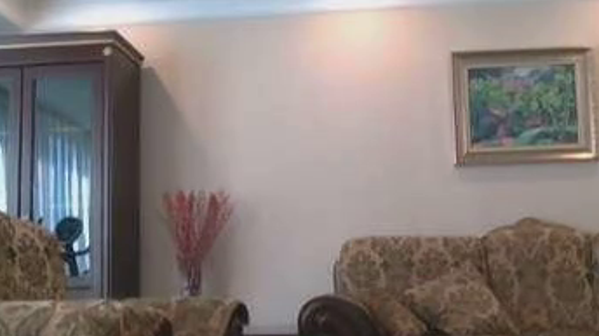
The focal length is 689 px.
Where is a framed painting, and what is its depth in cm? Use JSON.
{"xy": [526, 107], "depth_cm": 381.5}
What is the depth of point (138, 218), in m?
3.841
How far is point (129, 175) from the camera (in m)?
3.760
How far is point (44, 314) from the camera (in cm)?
141.8
